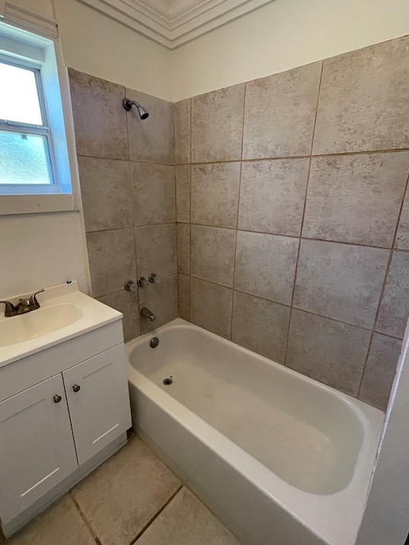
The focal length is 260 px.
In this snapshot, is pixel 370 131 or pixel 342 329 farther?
pixel 342 329

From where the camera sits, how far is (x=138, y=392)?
133 cm

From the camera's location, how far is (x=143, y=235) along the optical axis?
1641 mm

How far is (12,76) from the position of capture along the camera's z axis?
1.15 metres

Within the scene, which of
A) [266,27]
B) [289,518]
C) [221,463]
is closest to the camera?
[289,518]

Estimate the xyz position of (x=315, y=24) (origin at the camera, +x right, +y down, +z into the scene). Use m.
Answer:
(0.47, -1.05, 1.09)

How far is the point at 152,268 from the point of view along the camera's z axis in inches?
69.3

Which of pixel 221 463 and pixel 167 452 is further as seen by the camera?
pixel 167 452

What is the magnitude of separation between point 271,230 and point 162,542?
4.88ft

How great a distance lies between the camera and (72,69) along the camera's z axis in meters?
1.17

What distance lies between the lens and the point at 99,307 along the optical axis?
4.09 ft

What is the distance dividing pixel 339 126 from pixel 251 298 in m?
0.97

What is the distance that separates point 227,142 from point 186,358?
153cm

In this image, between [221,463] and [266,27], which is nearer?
[221,463]

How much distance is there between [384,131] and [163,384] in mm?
1830

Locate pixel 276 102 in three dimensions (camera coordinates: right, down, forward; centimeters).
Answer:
(35, -83, 125)

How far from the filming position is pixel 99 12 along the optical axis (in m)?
1.20

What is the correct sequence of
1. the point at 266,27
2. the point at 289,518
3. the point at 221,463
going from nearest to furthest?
1. the point at 289,518
2. the point at 221,463
3. the point at 266,27

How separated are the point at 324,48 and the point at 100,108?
1070 mm

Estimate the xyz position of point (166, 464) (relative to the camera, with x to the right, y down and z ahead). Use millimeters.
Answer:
(-201, 1006, 1346)

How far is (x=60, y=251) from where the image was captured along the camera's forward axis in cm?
132

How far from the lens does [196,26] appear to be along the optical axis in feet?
4.49

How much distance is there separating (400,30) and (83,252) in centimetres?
164
